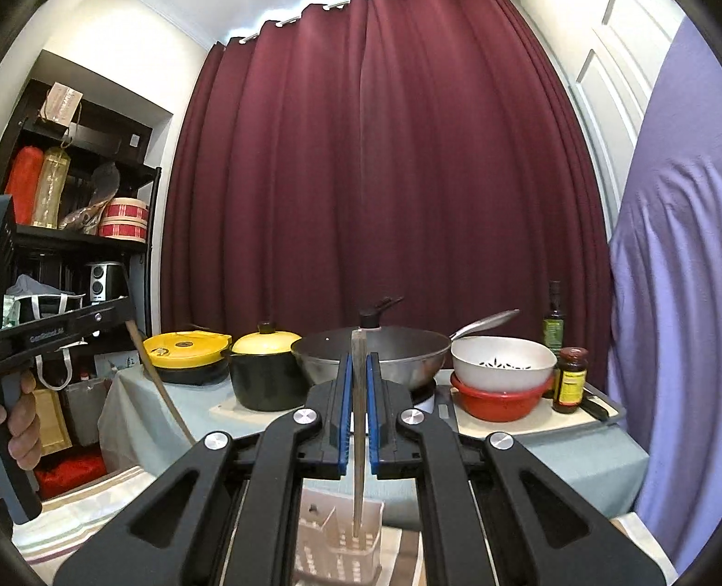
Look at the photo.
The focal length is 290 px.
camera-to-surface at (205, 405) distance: 23.3 in.
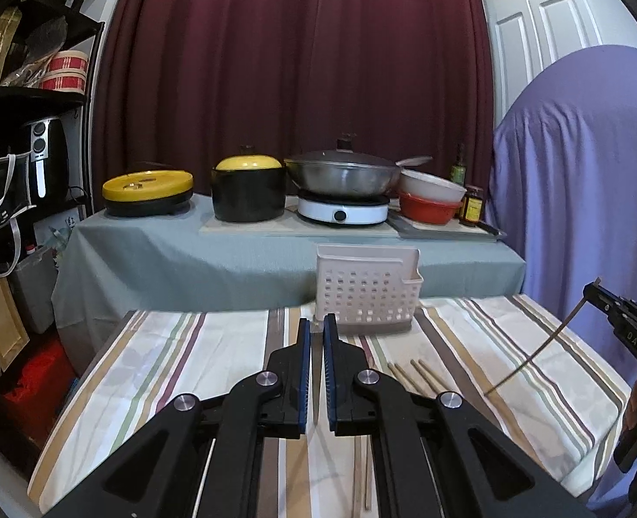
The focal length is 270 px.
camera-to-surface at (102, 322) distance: 20.8 in.
